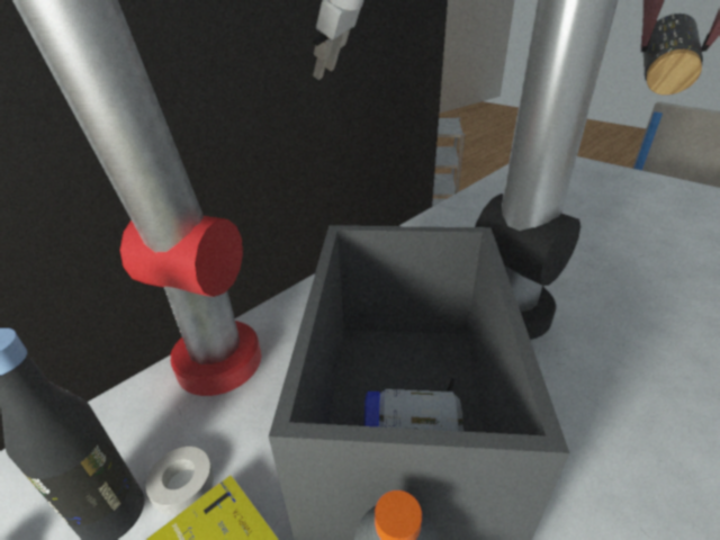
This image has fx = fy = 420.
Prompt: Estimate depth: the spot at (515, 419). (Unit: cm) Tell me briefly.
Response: Approximately 36 cm.

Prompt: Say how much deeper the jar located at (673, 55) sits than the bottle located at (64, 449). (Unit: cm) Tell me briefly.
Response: Approximately 29 cm.

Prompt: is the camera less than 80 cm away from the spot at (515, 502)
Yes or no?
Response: yes

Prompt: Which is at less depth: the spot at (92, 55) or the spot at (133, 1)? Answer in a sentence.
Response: It's the spot at (92, 55).

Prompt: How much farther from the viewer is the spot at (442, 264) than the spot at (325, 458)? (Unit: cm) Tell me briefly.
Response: 24 cm behind.

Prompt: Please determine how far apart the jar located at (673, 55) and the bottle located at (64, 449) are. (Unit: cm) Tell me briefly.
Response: Straight line: 86 cm.

